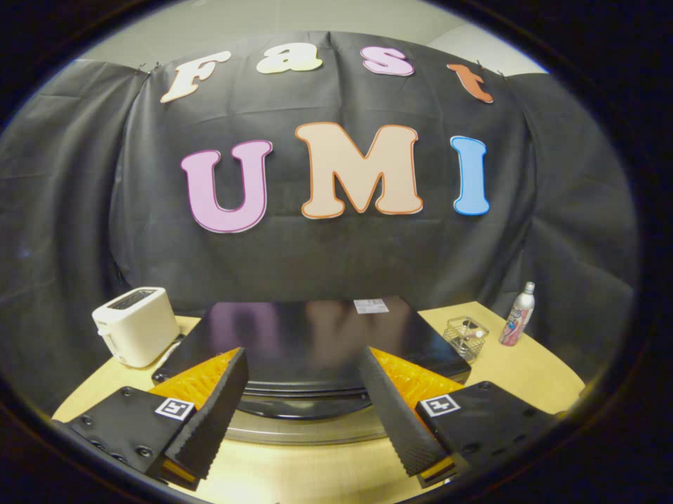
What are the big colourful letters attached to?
The black curtain

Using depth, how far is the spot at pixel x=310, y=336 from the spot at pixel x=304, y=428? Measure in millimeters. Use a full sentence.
Taking depth into account, the spot at pixel x=310, y=336 and the spot at pixel x=304, y=428 are 187 mm apart.

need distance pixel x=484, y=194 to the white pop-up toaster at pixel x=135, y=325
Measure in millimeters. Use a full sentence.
The real-world distance between pixel x=484, y=194 and the white pop-up toaster at pixel x=135, y=325 is approximately 1120 mm.

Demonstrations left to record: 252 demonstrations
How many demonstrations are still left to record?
There are 252 demonstrations left to record.

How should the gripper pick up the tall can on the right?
Grip it gently around the middle of its body and keep it upright, without pressing on the top.

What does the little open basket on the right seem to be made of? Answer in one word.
Metal

